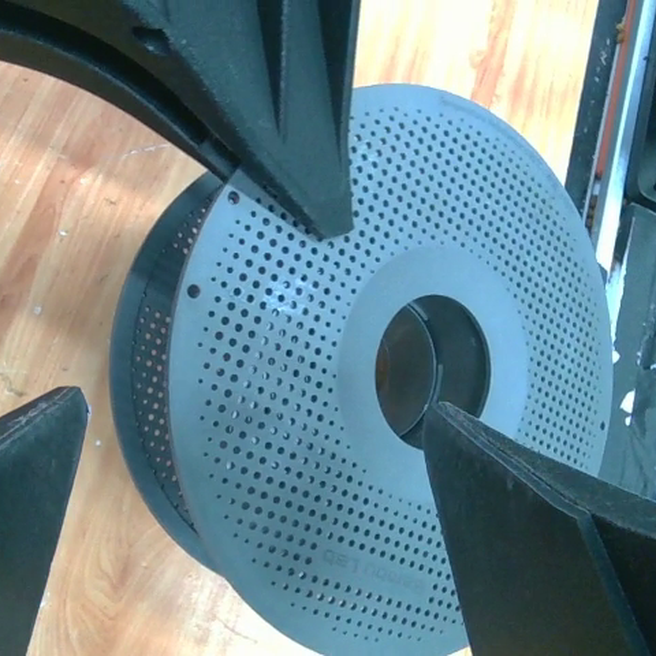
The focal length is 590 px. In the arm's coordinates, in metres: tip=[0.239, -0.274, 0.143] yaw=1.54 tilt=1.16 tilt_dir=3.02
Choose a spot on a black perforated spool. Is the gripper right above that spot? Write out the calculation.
Black perforated spool: pixel (306, 499)
Where the gripper would land: (239, 418)
Offset right in the picture ≈ 0.024 m
Offset up in the picture ≈ -0.021 m
Picture right, in the arm's axes = (cos(yaw), sin(yaw)) = (cos(1.54), sin(1.54)) = (0.031, 1.000)
Picture up, in the arm's axes = (-sin(yaw), cos(yaw)) = (-1.000, 0.031)
Move = offset right × picture right + offset up × picture up = 0.024 × (0.031, 1.000) + (-0.021) × (-1.000, 0.031) = (0.022, 0.023) m
Target = tip + move = (0.239, -0.274) + (0.022, 0.023) = (0.261, -0.251) m
Length of the move = √(0.022² + 0.023²) = 0.032 m
Lined up (within 0.02 m)? 0.032 ≥ 0.02, so no
